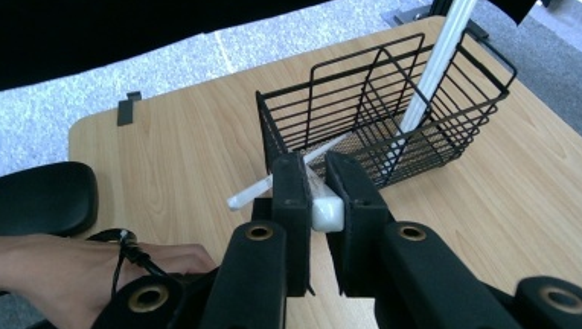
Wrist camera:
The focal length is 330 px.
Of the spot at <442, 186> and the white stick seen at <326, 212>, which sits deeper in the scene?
the spot at <442, 186>
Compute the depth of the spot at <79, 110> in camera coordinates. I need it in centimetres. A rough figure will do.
135 cm
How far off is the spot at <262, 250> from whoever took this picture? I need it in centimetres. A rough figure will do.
6 cm
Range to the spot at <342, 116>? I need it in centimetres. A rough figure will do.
44 cm
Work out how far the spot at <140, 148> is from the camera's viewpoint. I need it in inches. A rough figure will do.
17 in
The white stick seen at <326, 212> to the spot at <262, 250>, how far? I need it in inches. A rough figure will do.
1 in
